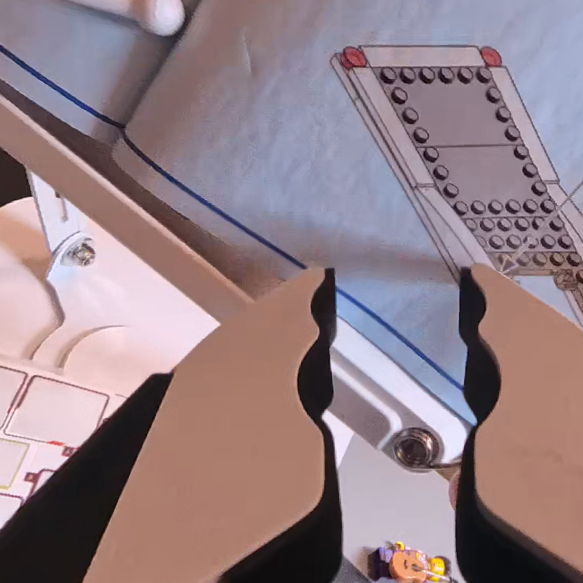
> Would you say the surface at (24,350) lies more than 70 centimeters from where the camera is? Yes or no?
No
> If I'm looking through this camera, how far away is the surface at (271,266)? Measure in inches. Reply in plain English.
From the viewpoint of this photo, the surface at (271,266) is 5.5 inches away.
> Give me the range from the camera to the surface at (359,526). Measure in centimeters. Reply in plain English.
From the lens, the surface at (359,526) is about 30.0 centimeters away.
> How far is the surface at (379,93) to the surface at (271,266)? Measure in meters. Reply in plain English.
Taking depth into account, the surface at (379,93) and the surface at (271,266) are 0.047 meters apart.
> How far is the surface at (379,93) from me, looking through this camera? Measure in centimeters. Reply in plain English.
The distance between the lens and the surface at (379,93) is 12.1 centimeters.
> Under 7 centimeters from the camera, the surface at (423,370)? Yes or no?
No
